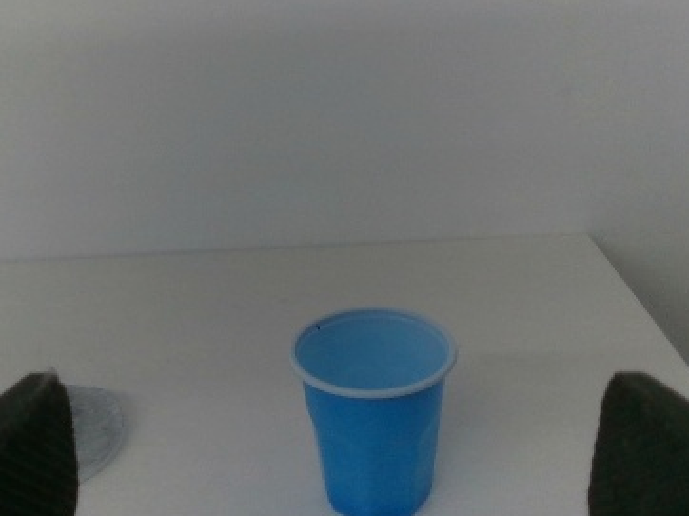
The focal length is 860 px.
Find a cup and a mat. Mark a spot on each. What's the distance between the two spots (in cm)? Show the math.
Cup: pixel (379, 440), depth ≈ 35.8 cm
Mat: pixel (96, 425), depth ≈ 45.2 cm
Difference in the image plane ≈ 14.0 cm
Depth difference = 45.2 − 35.8 = 9.4 cm
Total distance = √(difference in the image plane² + depth difference²) = √(14.0² + 9.4²) = 16.9 cm
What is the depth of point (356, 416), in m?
0.353
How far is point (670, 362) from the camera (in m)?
0.500
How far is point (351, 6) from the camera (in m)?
0.605
